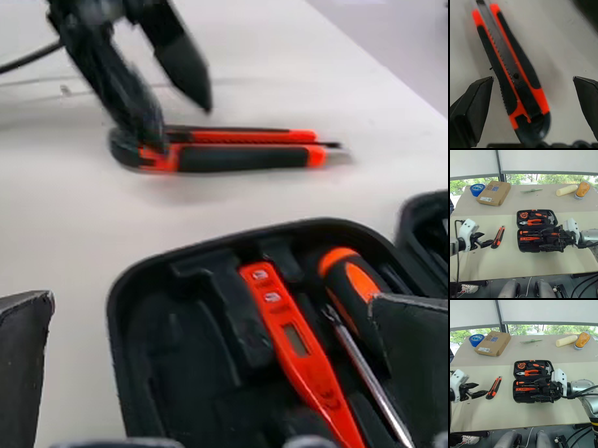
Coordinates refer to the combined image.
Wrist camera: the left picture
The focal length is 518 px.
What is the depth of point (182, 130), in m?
0.309
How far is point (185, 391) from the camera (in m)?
0.203
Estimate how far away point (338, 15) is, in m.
0.481
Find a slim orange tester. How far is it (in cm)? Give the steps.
Location: (302, 374)
Endpoints: (284, 371), (324, 351)
Span in pixels = √((324 − 284)² + (371 − 351)²) = 45 px
Physical span ≈ 1.8 cm
Distance = focal length × physical span ÷ span in pixels = 518 × 1.8 ÷ 45 = 20.7 cm
